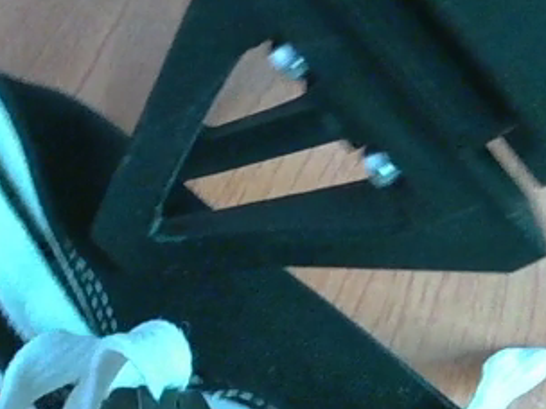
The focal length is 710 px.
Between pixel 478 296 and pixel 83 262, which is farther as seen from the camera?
pixel 478 296

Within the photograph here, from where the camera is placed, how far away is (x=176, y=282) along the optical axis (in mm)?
153

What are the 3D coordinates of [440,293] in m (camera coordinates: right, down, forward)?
(0.046, 0.025, 0.209)

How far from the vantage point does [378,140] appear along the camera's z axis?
0.105 metres

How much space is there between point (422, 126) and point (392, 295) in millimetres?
110

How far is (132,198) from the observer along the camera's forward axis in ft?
0.434

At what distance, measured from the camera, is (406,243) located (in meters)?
0.116

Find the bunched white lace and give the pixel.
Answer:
(166,356)

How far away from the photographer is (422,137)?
0.102 meters

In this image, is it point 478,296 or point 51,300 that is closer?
point 51,300

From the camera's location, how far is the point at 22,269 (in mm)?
137

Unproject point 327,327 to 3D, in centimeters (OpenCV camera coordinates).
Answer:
(1.2, 2.7, 16.3)

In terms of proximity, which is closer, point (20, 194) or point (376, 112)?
point (376, 112)

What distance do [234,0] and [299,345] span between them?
86 millimetres

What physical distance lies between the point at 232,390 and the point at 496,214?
0.226ft

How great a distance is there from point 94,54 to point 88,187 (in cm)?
6.9

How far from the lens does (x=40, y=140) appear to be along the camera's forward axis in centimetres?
15.1

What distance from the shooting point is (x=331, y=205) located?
0.416 ft
